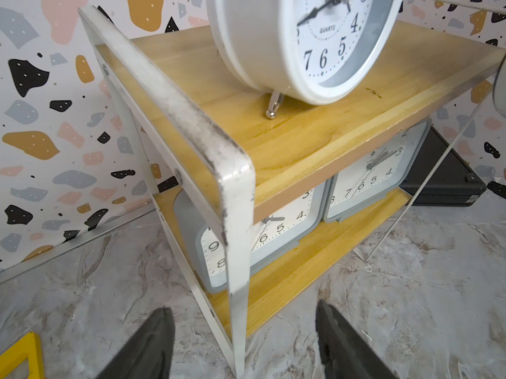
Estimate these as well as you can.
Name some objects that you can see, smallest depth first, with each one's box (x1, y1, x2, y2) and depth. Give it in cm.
wooden shelf with white frame: [80, 7, 505, 377]; 7.6 cm
round white alarm clock: [174, 180, 330, 293]; 23.7 cm
round white alarm clock: [323, 118, 432, 222]; 28.3 cm
black box: [400, 128, 486, 206]; 48.4 cm

